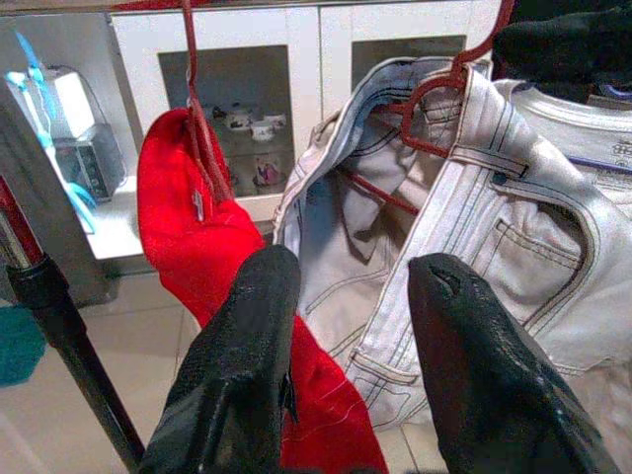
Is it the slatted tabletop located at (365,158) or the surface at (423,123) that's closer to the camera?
Can't see any slatted tabletop.
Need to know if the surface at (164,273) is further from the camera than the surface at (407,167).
No.
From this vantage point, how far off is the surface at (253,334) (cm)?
Approximately 6.6 cm.
